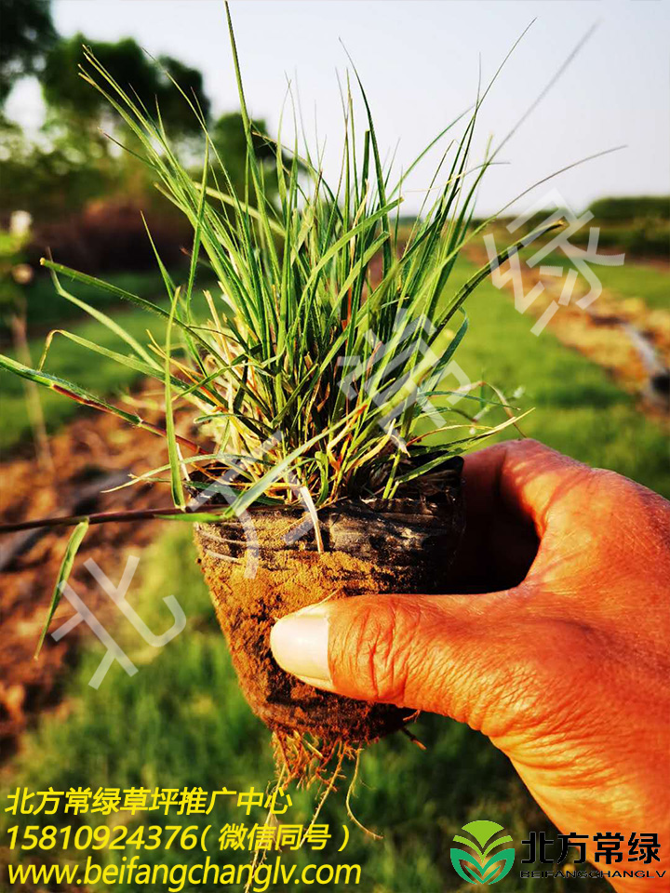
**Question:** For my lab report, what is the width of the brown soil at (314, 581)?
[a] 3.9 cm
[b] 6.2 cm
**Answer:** b

